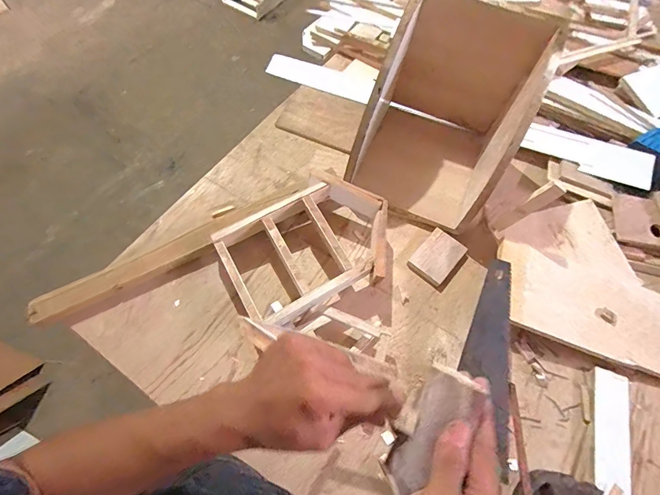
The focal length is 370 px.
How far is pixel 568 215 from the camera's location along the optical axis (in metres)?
0.858

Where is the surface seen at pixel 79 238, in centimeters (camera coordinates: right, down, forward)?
(-116.3, -4.3, 165.7)

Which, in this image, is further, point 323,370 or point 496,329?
point 496,329

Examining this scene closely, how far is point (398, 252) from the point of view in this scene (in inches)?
33.04

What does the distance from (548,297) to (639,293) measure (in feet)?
0.641

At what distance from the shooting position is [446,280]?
0.809 m

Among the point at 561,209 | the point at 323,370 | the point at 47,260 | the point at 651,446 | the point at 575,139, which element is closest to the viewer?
the point at 323,370

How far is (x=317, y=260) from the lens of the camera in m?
0.814

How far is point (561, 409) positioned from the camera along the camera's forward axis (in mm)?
718

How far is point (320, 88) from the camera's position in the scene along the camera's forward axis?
1069 mm

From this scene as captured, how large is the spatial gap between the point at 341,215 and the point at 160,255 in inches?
15.95

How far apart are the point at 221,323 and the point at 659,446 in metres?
0.825

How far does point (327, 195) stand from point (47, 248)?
1.495 metres

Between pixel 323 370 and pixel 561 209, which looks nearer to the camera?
pixel 323 370

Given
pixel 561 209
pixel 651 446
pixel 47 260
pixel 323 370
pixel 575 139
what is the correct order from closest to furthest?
pixel 323 370, pixel 651 446, pixel 561 209, pixel 575 139, pixel 47 260

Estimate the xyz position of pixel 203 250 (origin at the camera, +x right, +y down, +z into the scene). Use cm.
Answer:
(-26.8, 0.5, 76.6)

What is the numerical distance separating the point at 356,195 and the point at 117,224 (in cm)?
149.2

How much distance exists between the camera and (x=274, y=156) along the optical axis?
0.937 metres

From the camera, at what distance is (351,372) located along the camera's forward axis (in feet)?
1.073

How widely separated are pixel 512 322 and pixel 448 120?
587 millimetres

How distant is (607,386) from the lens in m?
0.732

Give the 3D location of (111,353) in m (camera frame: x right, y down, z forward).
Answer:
(-0.422, 0.202, 0.690)

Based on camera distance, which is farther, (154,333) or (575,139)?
(575,139)
